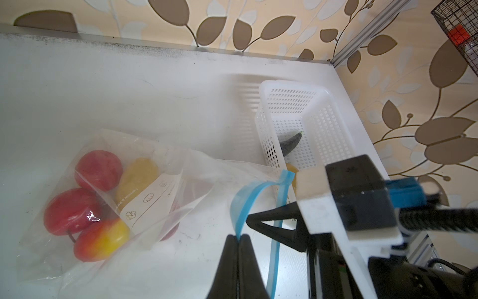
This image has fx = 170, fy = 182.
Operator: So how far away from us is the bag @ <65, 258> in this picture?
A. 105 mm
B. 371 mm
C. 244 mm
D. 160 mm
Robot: C
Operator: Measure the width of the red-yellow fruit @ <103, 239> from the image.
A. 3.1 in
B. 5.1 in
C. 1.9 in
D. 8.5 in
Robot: C
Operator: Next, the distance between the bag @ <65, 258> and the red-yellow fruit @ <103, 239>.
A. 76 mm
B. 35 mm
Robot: A
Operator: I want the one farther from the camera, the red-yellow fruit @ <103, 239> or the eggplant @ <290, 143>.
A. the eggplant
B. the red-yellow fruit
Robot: A
